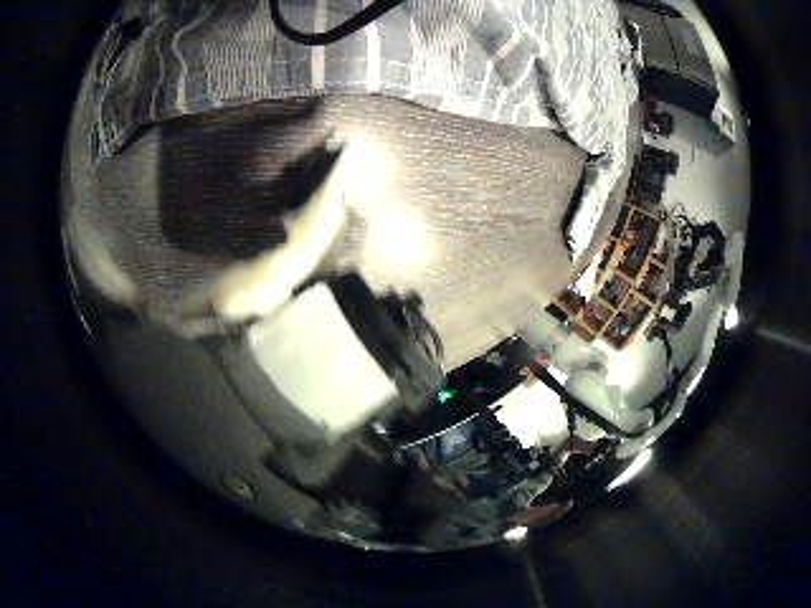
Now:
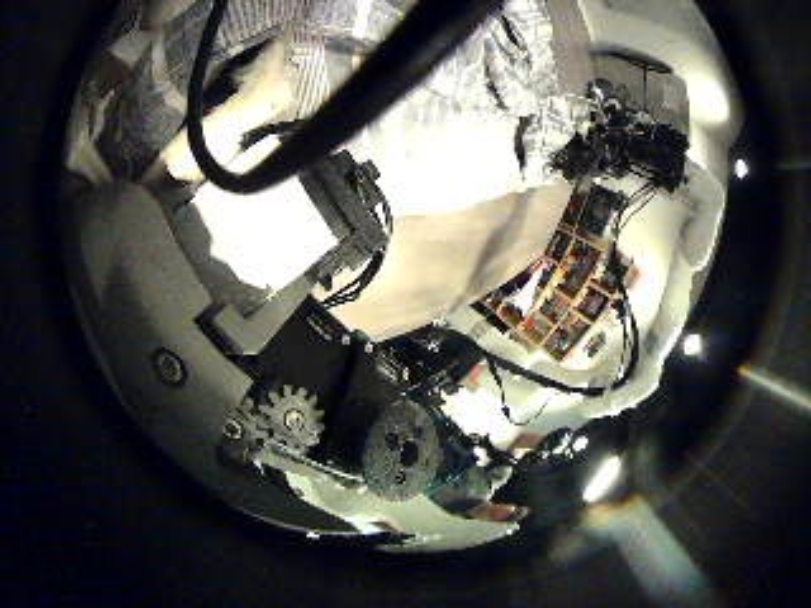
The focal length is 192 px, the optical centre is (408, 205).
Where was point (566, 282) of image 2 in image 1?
[627, 260]
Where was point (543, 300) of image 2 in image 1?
[604, 282]
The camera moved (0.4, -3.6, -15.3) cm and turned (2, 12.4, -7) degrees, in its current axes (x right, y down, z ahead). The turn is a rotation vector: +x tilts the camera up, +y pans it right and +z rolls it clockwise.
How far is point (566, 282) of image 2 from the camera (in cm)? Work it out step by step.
Same point in image 1: (627, 260)
Lens distortion: too large to triangulate
Estimated depth ≈ 182.6 cm
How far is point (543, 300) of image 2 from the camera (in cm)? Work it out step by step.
Same point in image 1: (604, 282)
Lens distortion: too large to triangulate
Estimated depth ≈ 190.5 cm
